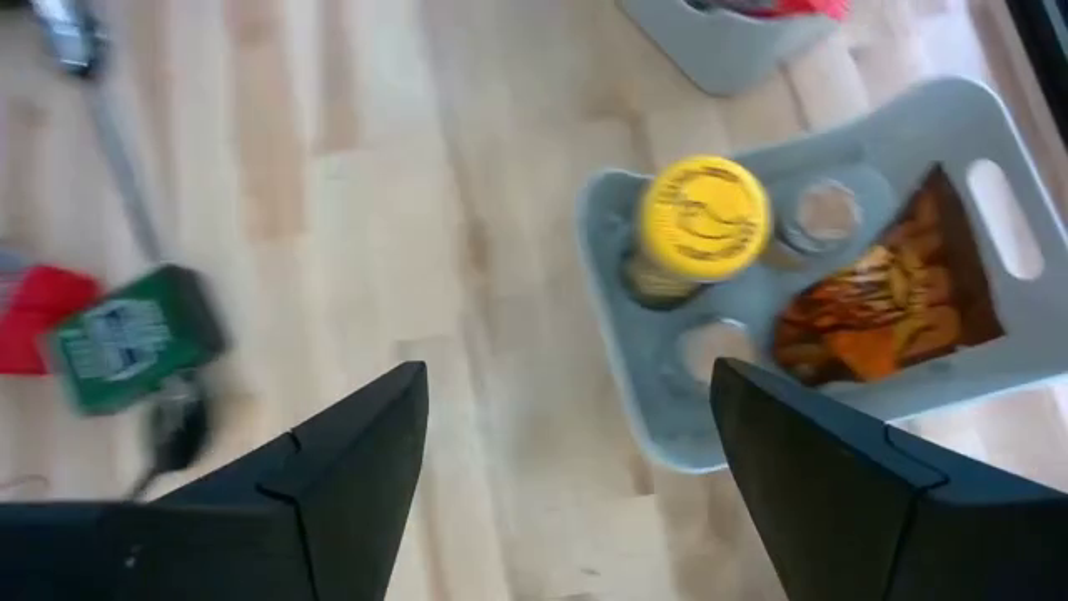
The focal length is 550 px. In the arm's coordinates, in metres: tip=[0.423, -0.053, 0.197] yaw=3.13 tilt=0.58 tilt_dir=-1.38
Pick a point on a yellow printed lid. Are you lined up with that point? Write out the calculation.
Yellow printed lid: at (706, 211)
Spot straight below the gripper: (598, 405)
Gap right in the picture ≈ 0.044 m
Gap up in the picture ≈ 0.073 m
Picture right, in the arm's axes = (cos(yaw), sin(yaw)) = (cos(3.13), sin(3.13)) = (-1.000, 0.012)
Picture up, in the arm's axes = (-sin(yaw), cos(yaw)) = (-0.012, -1.000)
Move = gap right * picture right + gap up * picture up = 0.044 * (-1.000, 0.012) + 0.073 * (-0.012, -1.000) = (-0.045, -0.072) m
New position = tip + move = (0.423, -0.053) + (-0.045, -0.072) = (0.378, -0.125) m
Length of the move = sqrt((-0.045)^2 + (-0.072)^2) = 0.085 m
Lined up (within 0.02 m)? 0.085 >= 0.02, so no
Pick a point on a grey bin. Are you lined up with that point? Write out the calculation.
Grey bin: at (725, 47)
Spot straight below the gripper: (598, 405)
Gap right in the picture ≈ 0.071 m
Gap up in the picture ≈ 0.182 m
Picture right, in the arm's axes = (cos(yaw), sin(yaw)) = (cos(3.13), sin(3.13)) = (-1.000, 0.012)
Picture up, in the arm's axes = (-sin(yaw), cos(yaw)) = (-0.012, -1.000)
Move = gap right * picture right + gap up * picture up = 0.071 * (-1.000, 0.012) + 0.182 * (-0.012, -1.000) = (-0.073, -0.181) m
New position = tip + move = (0.423, -0.053) + (-0.073, -0.181) = (0.350, -0.234) m
Length of the move = sqrt((-0.073)^2 + (-0.181)^2) = 0.195 m
Lined up (within 0.02 m)? 0.195 >= 0.02, so no
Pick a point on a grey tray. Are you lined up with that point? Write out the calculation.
Grey tray: at (943, 126)
Spot straight below the gripper: (598, 405)
Gap right in the picture ≈ 0.179 m
Gap up in the picture ≈ 0.140 m
Picture right, in the arm's axes = (cos(yaw), sin(yaw)) = (cos(3.13), sin(3.13)) = (-1.000, 0.012)
Picture up, in the arm's axes = (-sin(yaw), cos(yaw)) = (-0.012, -1.000)
Move = gap right * picture right + gap up * picture up = 0.179 * (-1.000, 0.012) + 0.140 * (-0.012, -1.000) = (-0.181, -0.138) m
New position = tip + move = (0.423, -0.053) + (-0.181, -0.138) = (0.242, -0.191) m
Length of the move = sqrt((-0.181)^2 + (-0.138)^2) = 0.228 m
Lined up (within 0.02 m)? 0.228 >= 0.02, so no
